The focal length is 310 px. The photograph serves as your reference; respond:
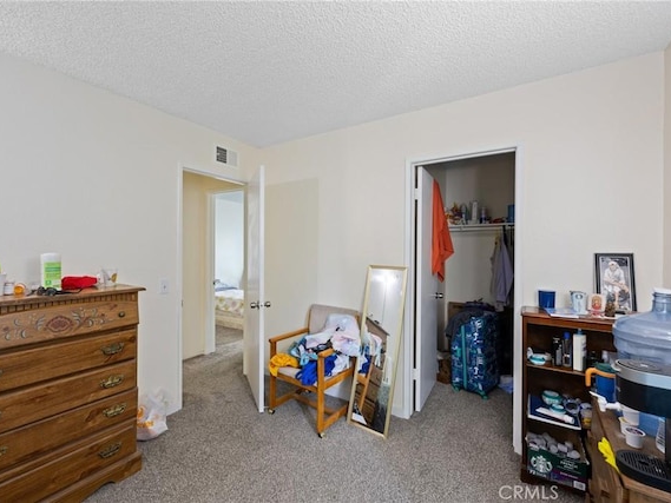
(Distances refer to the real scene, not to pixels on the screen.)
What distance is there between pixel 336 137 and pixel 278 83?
93 centimetres

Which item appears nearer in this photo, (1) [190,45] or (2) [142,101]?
(1) [190,45]

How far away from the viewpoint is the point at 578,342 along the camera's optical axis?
186cm

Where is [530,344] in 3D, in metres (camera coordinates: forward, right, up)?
(2.12, 1.29, -0.62)

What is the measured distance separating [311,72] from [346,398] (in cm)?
269

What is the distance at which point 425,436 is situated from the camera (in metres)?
2.36

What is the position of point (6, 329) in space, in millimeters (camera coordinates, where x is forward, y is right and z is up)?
(1432, -1548, -365)

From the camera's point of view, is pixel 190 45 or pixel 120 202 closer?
pixel 190 45

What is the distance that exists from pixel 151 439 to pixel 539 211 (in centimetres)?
315

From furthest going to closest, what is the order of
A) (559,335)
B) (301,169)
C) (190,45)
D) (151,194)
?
(301,169), (151,194), (559,335), (190,45)

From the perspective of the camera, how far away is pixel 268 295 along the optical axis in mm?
3419

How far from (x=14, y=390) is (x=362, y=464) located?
1947 mm

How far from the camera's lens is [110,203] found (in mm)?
2257

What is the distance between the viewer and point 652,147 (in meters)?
1.83

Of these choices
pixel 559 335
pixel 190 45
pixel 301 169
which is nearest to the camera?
pixel 190 45

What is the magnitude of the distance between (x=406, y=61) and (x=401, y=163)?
2.80 feet

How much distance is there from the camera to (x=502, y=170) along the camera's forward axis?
3749 millimetres

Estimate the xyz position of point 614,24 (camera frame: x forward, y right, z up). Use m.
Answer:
(1.58, 1.37, 1.12)

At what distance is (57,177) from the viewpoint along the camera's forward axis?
1.99m

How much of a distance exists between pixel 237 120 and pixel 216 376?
2647 millimetres

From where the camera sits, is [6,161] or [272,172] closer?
[6,161]

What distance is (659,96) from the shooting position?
1815 millimetres

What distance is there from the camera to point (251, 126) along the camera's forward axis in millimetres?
2841
